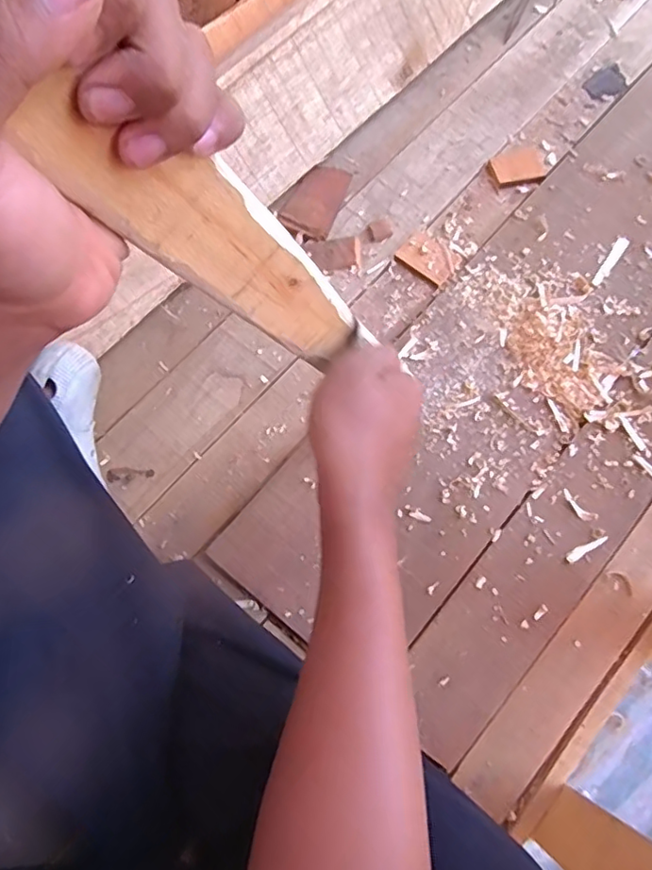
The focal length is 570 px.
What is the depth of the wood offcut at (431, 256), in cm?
63.2
